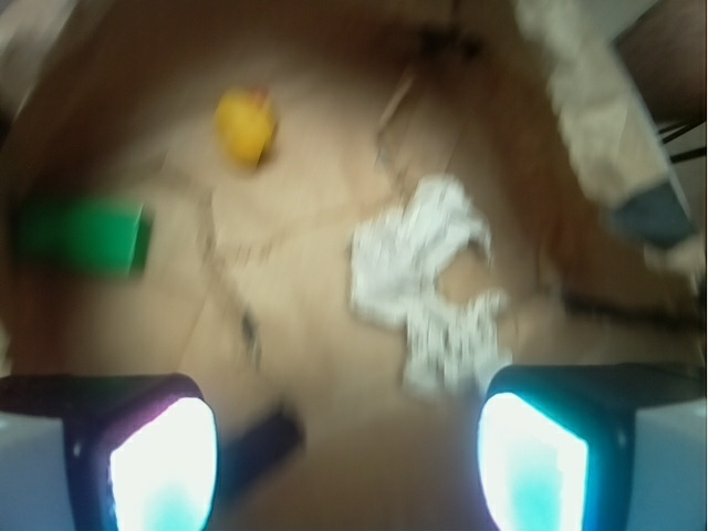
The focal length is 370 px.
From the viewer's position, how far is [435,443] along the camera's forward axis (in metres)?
0.183

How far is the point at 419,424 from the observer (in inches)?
7.22

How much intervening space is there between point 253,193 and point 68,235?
0.091 m

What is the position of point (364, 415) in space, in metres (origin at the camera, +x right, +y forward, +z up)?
(0.014, 0.183, -0.073)

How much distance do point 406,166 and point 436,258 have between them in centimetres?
5.3

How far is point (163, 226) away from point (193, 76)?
0.078 meters

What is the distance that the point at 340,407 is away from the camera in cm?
18.3

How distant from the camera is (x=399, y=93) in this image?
0.201m

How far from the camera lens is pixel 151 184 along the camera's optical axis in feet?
0.606

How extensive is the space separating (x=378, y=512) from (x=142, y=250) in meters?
0.177

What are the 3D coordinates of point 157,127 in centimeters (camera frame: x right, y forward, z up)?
(-9.2, 18.4, 7.4)

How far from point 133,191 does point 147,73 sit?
0.190 ft

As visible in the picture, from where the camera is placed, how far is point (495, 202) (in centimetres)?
19.8

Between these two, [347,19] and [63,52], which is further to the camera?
[347,19]

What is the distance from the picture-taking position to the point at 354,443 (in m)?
0.181

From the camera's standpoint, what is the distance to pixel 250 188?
0.627ft

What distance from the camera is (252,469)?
0.177 m

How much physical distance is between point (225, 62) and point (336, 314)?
142 mm

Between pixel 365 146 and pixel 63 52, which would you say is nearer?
pixel 63 52

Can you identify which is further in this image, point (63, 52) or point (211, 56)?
point (211, 56)

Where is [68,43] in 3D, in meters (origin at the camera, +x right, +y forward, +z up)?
(-0.107, 0.132, 0.091)
